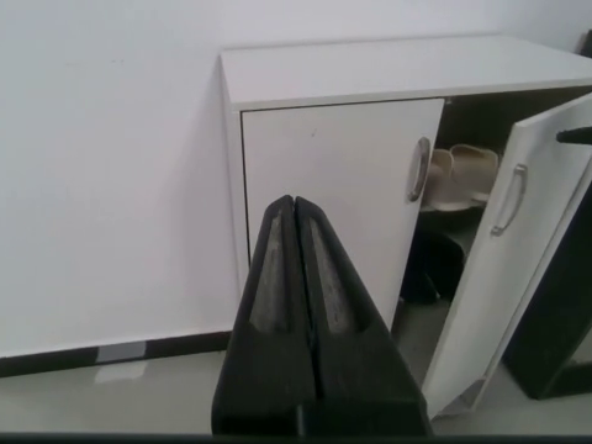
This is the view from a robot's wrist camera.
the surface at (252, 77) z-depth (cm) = 48.3
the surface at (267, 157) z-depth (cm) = 45.2
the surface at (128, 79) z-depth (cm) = 58.8
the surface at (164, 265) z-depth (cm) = 79.9
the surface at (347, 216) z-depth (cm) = 52.3
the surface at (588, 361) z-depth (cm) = 83.9
